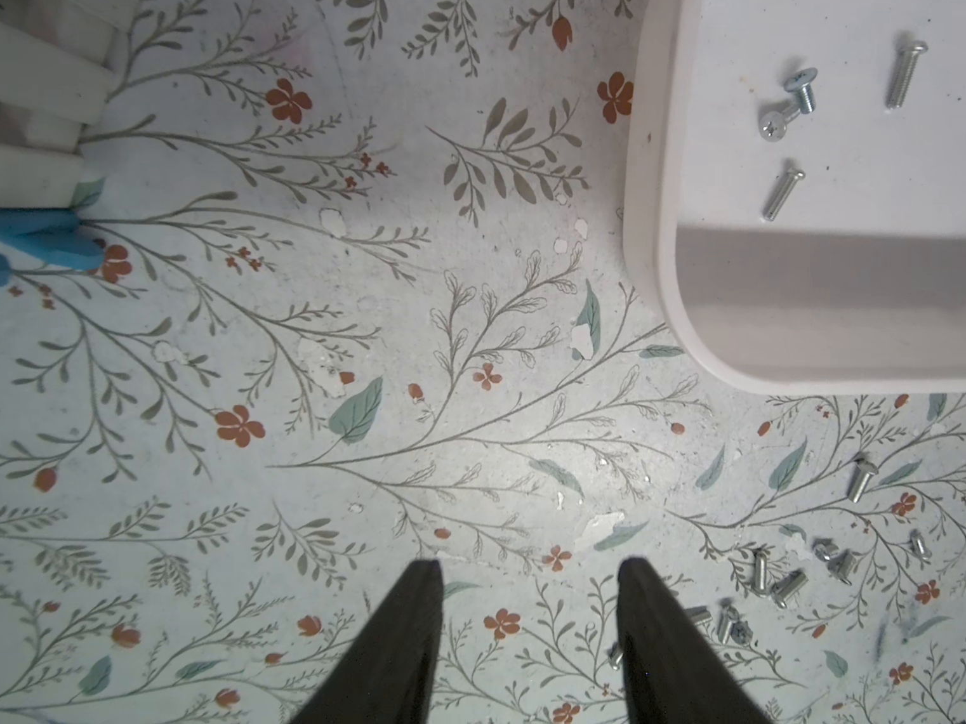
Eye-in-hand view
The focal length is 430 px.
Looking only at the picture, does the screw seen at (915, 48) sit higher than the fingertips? yes
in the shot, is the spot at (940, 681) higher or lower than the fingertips lower
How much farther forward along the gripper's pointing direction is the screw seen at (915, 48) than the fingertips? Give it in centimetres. 14.9 cm
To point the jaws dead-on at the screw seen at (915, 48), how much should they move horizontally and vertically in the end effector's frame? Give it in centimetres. right: 15.7 cm, up: 11.0 cm
